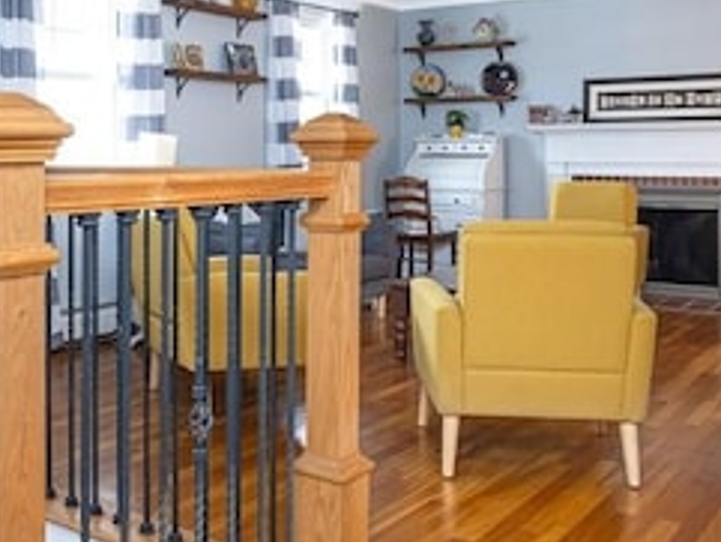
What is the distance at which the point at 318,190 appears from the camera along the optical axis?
221cm

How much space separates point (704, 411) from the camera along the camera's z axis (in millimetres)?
4671

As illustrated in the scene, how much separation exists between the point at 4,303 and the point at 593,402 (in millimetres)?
2590

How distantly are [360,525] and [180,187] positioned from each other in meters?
1.07

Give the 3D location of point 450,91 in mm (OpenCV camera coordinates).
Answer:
(759, -1595, 8555)

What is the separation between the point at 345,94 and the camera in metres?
7.77

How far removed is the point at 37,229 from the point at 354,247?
955mm

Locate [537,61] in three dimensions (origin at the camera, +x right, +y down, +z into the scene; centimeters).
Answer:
(143, -177, 821)

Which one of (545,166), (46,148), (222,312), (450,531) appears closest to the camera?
(46,148)

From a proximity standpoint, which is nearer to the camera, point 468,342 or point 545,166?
point 468,342

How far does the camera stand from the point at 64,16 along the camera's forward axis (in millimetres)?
5190

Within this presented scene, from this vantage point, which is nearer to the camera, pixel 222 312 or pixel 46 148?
pixel 46 148

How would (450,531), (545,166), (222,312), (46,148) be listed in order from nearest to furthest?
(46,148) < (450,531) < (222,312) < (545,166)

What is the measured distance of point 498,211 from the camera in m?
8.27

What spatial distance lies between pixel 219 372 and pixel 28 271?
3.08m

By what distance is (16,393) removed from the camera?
1485mm

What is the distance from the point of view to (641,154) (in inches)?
306

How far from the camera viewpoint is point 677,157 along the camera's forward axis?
25.1 ft

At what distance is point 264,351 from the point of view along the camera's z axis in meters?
2.20

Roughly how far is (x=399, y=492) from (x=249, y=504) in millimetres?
503

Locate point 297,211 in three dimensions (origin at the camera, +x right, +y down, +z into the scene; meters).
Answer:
(-0.16, -0.15, 2.34)

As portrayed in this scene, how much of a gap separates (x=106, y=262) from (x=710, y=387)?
322 centimetres

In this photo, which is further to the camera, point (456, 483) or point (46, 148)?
point (456, 483)
